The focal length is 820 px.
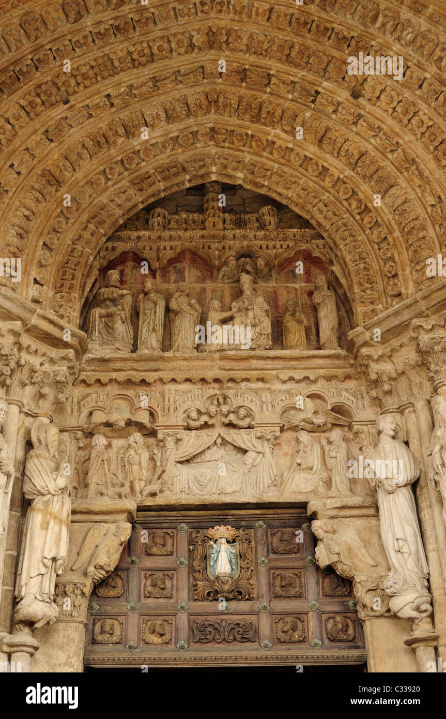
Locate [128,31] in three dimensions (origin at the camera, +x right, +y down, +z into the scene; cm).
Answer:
(-110, -382, 952)

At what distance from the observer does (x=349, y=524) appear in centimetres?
873

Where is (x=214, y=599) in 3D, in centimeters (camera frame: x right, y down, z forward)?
(-9, 253, 862)

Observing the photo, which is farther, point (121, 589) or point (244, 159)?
point (244, 159)

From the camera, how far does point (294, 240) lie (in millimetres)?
10609

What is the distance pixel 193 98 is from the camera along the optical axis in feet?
32.8

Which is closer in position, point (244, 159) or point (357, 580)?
point (357, 580)

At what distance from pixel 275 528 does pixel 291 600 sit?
78 cm

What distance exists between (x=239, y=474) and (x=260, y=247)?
310 centimetres

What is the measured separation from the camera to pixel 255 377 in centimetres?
961

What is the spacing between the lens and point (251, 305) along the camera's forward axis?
397 inches

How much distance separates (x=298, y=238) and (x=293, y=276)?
49 cm

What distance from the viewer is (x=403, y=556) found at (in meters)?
8.12

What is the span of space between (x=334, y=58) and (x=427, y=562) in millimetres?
5750

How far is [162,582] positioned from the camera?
8703 mm

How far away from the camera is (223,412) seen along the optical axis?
30.8 ft

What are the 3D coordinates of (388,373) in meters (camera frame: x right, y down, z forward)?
(1.85, 0.16, 9.10)

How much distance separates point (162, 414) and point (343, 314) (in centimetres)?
269

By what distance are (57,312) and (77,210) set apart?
1331 millimetres

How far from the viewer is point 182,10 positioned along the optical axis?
9.58 metres

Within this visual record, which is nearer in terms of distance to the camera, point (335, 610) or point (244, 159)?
point (335, 610)
